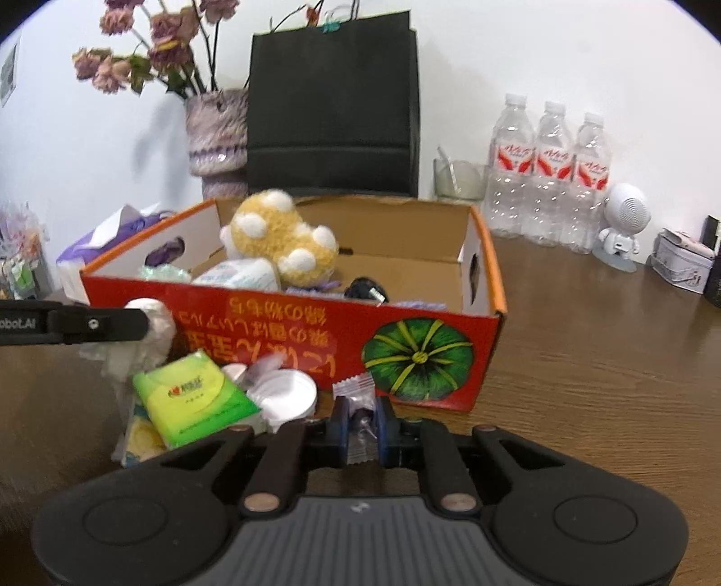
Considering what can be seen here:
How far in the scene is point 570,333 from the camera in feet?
0.853

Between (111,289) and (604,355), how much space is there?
407 millimetres

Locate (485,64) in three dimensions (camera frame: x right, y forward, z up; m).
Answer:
(0.193, 0.371, 0.402)

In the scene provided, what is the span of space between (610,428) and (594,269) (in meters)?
0.312

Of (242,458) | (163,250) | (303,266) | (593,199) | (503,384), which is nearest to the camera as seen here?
(242,458)

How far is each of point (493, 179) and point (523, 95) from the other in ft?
0.523

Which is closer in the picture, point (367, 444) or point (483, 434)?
point (483, 434)

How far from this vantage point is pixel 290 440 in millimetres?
83

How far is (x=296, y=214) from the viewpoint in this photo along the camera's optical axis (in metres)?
0.274

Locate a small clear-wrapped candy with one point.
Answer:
(358, 406)

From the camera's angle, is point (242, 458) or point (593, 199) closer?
point (242, 458)

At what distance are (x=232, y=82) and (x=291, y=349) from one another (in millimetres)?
610

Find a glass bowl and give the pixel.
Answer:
[460,180]

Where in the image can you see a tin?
(683, 266)

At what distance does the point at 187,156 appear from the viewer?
2.004ft

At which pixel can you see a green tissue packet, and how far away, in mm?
(194, 401), 147 mm

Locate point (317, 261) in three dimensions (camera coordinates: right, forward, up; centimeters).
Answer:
(-3.7, 27.6, 5.4)

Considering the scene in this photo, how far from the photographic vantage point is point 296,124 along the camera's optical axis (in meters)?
0.412

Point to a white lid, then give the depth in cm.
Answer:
[289,397], 18.2 cm

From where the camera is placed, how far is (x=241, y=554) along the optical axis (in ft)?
0.135

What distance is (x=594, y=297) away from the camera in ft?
1.044

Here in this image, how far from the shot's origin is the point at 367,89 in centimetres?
35.9
